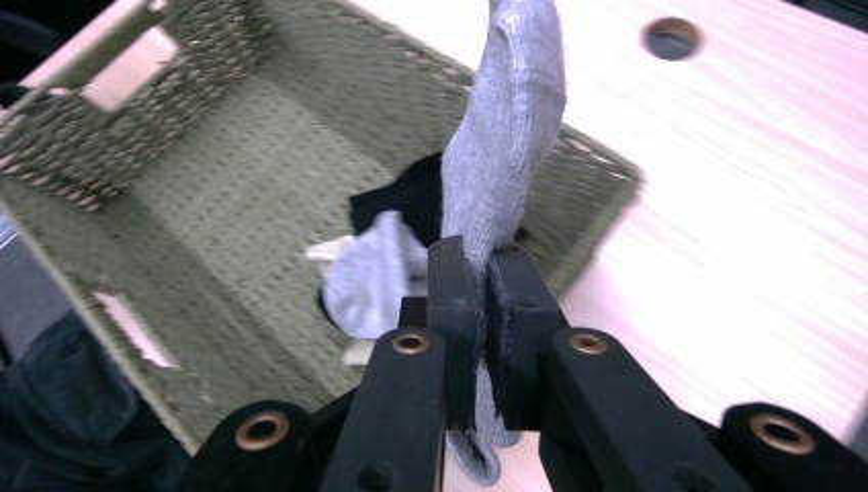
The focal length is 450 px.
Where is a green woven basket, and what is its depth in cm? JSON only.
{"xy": [338, 105], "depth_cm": 41.9}
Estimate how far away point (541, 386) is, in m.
0.08
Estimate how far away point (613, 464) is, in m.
0.05
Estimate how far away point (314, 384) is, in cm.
33.4
